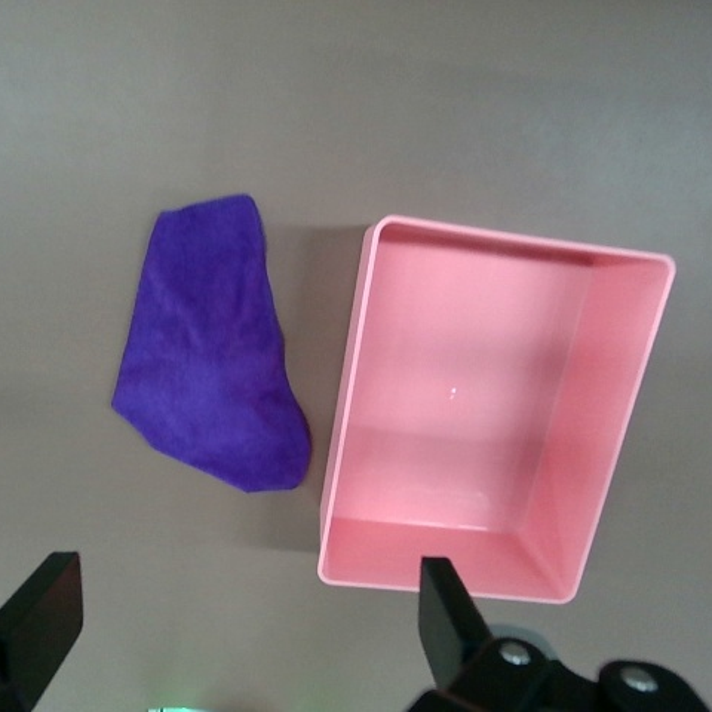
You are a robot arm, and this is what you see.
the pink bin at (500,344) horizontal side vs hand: right
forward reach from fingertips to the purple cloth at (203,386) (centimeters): 38.8
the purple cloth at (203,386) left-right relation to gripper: left
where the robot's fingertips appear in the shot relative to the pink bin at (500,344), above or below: below
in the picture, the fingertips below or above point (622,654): above
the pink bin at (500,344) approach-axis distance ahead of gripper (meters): 0.393
